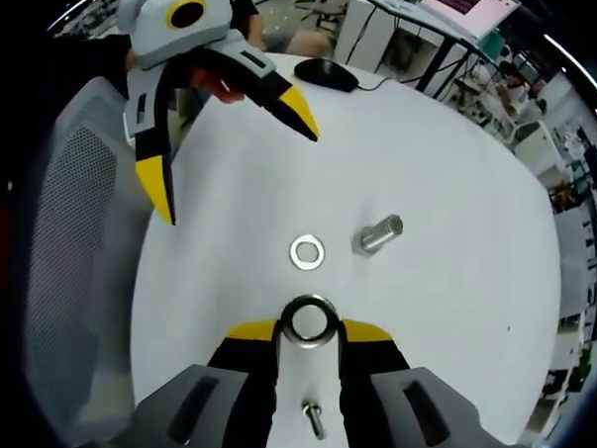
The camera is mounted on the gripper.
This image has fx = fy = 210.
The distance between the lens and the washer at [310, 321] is 18.9 centimeters.
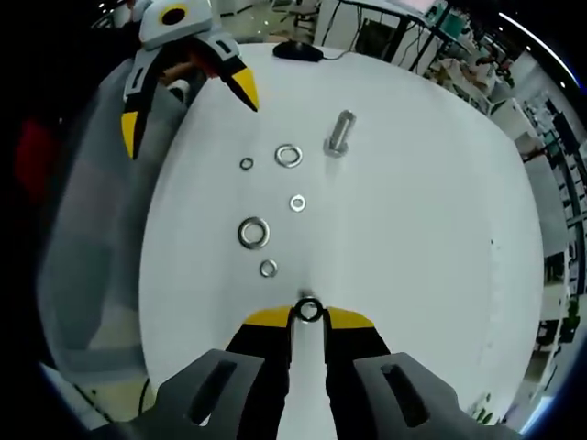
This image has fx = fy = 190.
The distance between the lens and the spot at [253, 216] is 21.6 centimeters.
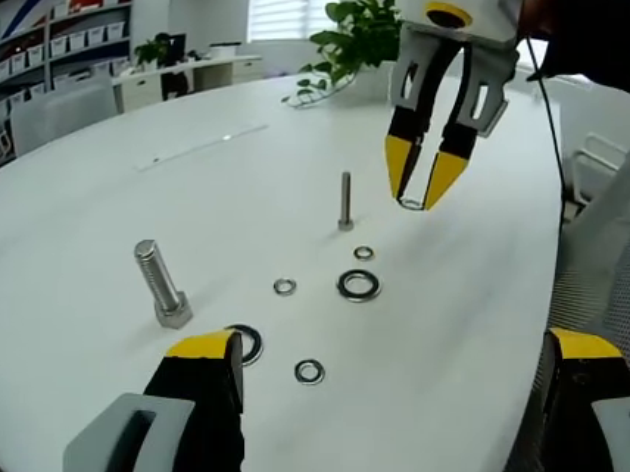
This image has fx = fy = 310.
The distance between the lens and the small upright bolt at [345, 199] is 30.2 centimeters.
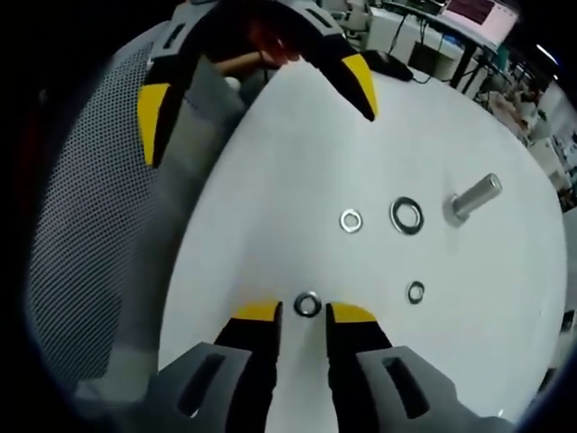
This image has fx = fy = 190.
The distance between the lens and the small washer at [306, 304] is 12.8 centimeters.
